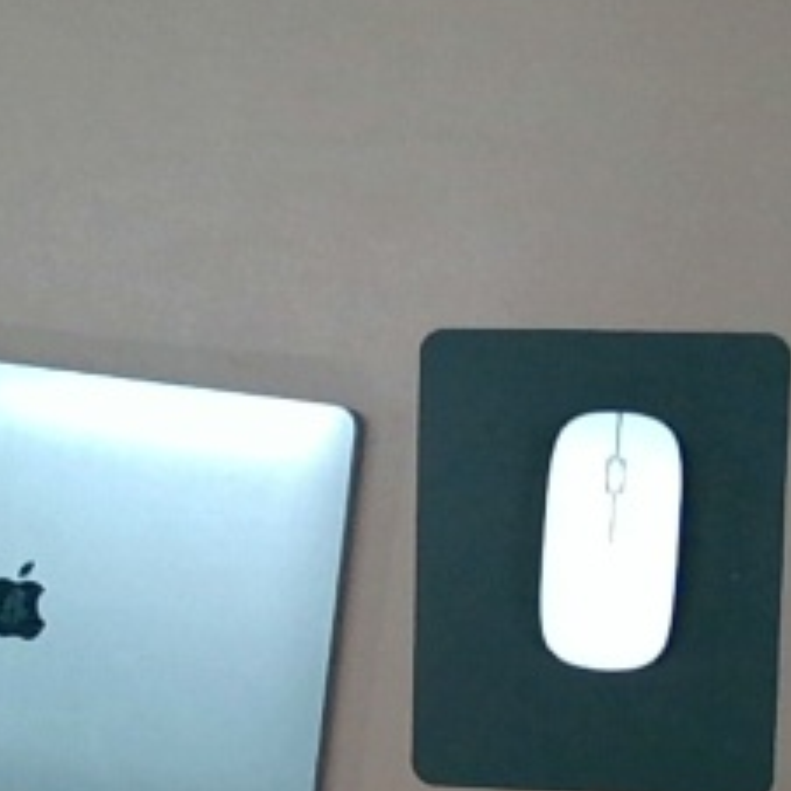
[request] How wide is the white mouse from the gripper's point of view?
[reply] Around 0.058 m across.
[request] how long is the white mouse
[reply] Roughly 0.113 m at its longest.
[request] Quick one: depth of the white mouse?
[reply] Somewhere near 0.595 m.
